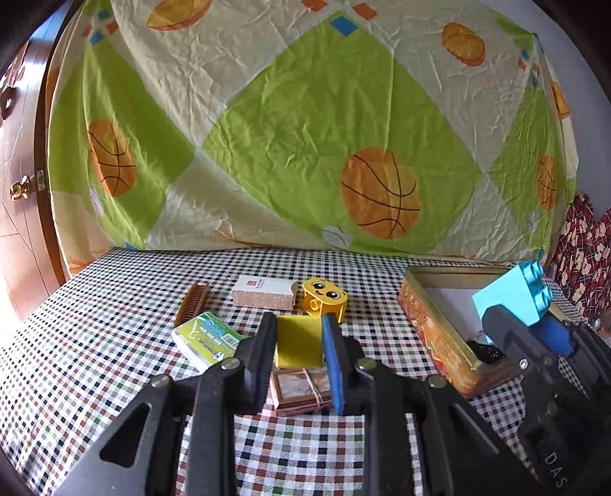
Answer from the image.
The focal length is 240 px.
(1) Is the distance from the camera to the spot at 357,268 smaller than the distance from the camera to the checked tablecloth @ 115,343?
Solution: No.
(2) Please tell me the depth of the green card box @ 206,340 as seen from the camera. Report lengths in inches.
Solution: Roughly 8.0 inches.
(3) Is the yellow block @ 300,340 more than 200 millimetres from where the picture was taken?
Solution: No.
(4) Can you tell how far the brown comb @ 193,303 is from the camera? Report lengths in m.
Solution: Roughly 0.270 metres.
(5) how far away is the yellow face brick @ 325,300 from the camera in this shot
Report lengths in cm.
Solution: Roughly 26.8 centimetres.
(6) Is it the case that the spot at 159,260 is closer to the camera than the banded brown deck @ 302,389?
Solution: No.
